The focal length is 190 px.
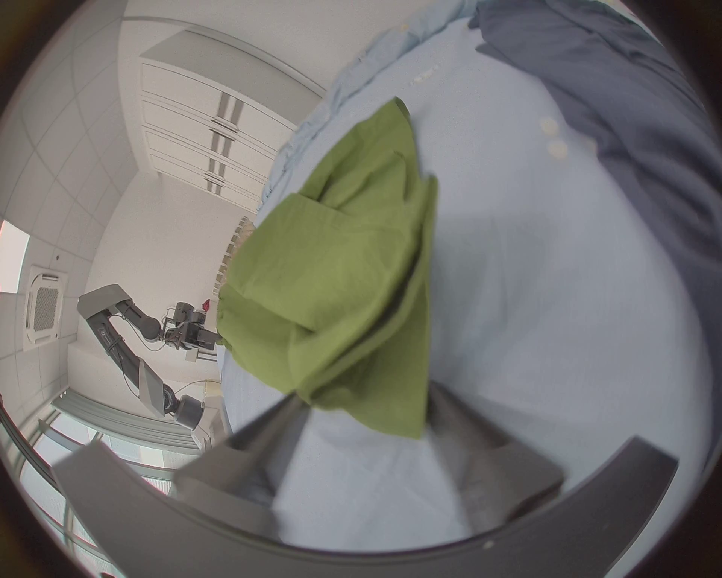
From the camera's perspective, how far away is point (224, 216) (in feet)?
7.22

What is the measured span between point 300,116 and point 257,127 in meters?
0.33

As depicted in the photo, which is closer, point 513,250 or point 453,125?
point 513,250

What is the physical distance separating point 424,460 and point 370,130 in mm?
253

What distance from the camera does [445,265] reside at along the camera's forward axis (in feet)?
0.27

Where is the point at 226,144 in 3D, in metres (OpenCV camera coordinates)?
(-1.124, -1.218, 1.203)

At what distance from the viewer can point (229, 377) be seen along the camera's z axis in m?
0.36

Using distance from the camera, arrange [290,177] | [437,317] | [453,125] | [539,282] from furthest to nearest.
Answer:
[290,177] → [453,125] → [437,317] → [539,282]

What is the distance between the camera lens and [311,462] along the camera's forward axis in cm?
10.5

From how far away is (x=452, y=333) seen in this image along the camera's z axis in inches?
2.77

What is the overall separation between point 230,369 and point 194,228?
275.6 cm

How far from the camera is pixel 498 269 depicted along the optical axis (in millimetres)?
64

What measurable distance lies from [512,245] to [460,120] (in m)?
0.11

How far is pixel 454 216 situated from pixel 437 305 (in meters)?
0.04

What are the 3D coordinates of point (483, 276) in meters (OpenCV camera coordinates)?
(0.048, -0.005, 0.068)

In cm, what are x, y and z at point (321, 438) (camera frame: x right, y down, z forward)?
(-2.4, 9.6, 10.5)

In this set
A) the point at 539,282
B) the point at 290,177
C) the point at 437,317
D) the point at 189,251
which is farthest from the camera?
the point at 189,251

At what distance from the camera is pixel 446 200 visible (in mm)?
91

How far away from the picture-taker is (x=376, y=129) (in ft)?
0.52

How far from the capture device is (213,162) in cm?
139.4

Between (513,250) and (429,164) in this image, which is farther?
(429,164)

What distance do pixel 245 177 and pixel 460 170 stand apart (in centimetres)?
219.7

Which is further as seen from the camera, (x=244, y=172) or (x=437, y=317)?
(x=244, y=172)
